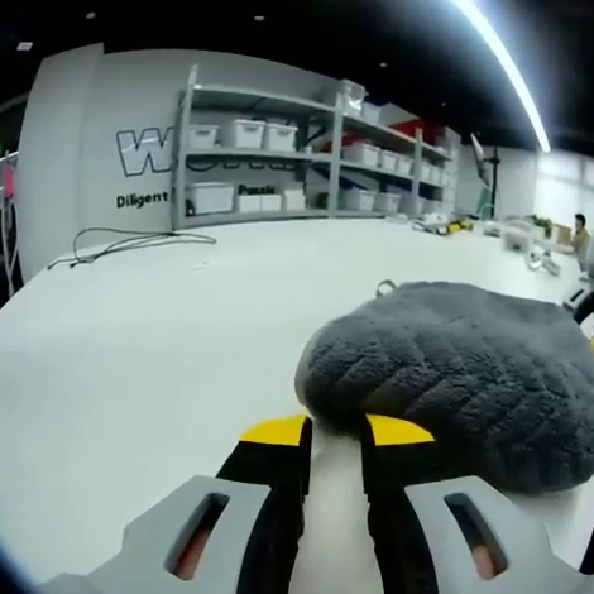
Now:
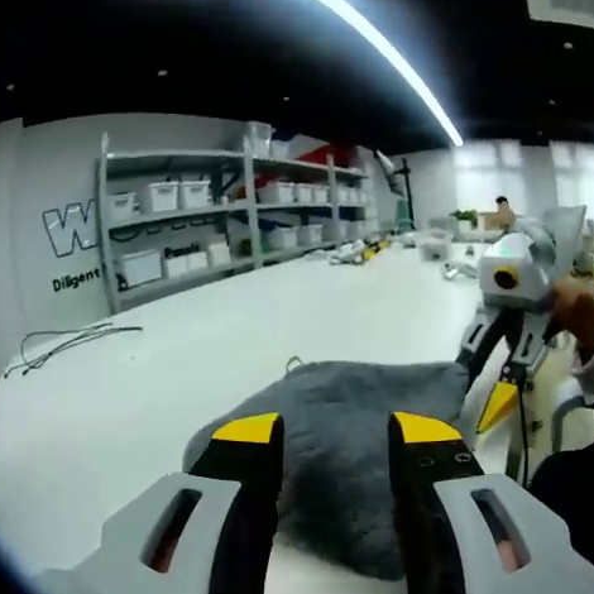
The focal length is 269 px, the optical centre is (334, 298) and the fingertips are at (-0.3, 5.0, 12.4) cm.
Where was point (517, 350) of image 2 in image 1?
out of view
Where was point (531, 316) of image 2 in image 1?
out of view
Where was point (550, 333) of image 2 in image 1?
out of view
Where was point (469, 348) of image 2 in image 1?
[570, 304]
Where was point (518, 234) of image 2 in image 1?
out of view
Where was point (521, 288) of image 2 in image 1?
out of view
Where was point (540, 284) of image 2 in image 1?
out of view
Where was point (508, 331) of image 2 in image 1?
out of view
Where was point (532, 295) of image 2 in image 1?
out of view
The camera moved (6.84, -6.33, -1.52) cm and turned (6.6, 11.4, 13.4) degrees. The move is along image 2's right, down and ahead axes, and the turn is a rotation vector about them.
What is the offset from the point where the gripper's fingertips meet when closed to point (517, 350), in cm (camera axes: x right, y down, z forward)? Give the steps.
Match in image 1: out of view, so can't triangulate
Depth by eye ≈ 20.0 cm
Right of the camera ≈ 16.6 cm
Down from the camera ≈ 4.7 cm
From the fingertips = (right, down, depth) - fingertips = (16.6, 4.7, 20.0) - (-0.3, 5.0, 12.4) = (16.9, -0.3, 7.6) cm
Between the fingers? no
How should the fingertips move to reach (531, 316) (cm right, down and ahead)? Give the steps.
Match in image 1: out of view, so can't triangulate
Depth by eye ≈ 21.1 cm
Right of the camera ≈ 19.3 cm
Down from the camera ≈ 1.7 cm
From the fingertips = (right, down, depth) - fingertips = (19.3, 1.7, 21.1) - (-0.3, 5.0, 12.4) = (19.6, -3.3, 8.7) cm
Between the fingers? no
